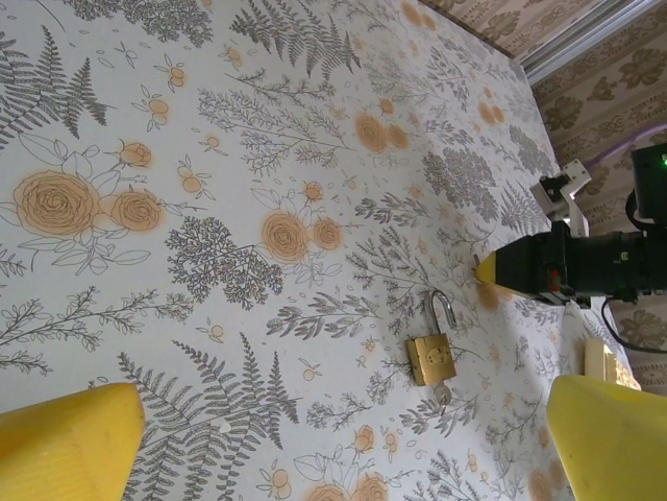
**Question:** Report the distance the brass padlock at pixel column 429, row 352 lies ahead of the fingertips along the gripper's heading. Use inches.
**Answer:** 8in

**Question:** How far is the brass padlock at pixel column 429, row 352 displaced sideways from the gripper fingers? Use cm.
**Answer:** 8cm to the right

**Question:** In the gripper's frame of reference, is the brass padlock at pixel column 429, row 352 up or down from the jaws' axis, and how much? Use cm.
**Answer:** 16cm down

